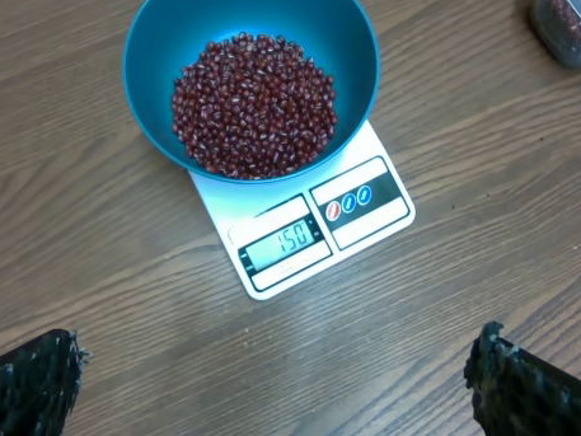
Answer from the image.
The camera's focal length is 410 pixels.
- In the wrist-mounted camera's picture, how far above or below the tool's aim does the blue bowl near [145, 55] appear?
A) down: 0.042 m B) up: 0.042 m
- B
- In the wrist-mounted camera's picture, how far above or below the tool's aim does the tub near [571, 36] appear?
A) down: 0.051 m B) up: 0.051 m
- B
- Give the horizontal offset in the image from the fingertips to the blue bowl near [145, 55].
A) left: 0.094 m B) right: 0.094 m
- A
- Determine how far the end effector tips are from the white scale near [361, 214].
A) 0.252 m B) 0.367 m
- A
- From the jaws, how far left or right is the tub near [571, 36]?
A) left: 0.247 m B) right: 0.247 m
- B
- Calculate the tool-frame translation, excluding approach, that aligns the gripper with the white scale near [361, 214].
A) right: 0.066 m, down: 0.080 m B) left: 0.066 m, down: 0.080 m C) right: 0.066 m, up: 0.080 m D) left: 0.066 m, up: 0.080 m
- A
